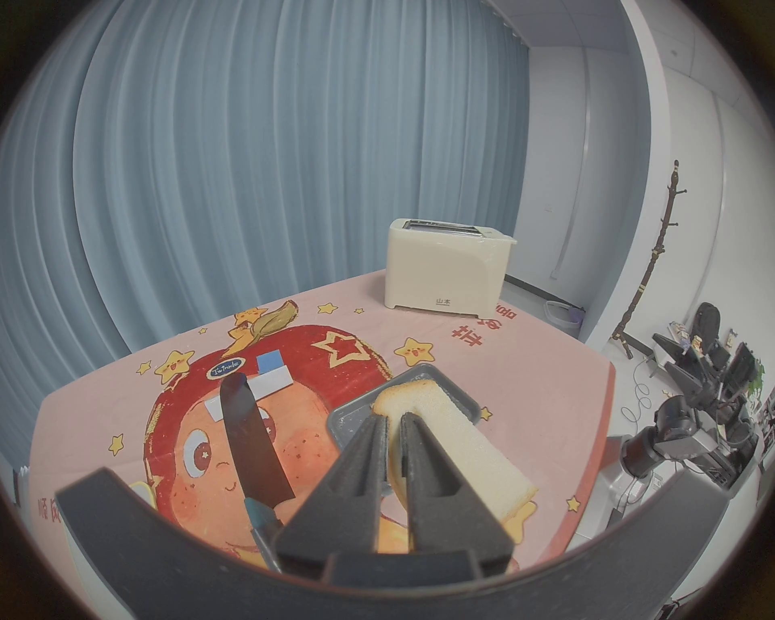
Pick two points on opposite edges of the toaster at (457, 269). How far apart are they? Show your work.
Actual size ≈ 21.6 cm
Edges: (386, 261), (504, 275)
Size in pixels = √((504 - 386)² + (275 - 261)²) = 119 px
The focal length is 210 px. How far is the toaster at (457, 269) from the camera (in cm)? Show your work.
Distance from the camera = focal length · actual size / size in pixels = 210 · 21.6 / 119 = 38.1 cm
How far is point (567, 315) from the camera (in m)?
1.845
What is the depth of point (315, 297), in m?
0.456
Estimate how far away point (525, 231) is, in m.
2.034
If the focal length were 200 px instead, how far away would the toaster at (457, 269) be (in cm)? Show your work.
Distance from the camera = focal length · actual size / size in pixels = 200 · 21.6 / 119 = 36.3 cm
